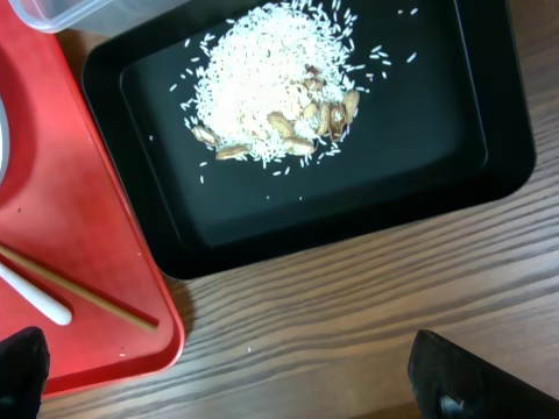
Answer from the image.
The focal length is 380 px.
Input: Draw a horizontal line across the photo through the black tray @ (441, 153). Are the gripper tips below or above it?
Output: Below
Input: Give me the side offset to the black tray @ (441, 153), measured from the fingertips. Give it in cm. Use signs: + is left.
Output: -15
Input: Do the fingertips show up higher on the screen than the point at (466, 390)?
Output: Yes
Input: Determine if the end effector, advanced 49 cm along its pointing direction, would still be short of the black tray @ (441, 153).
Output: No
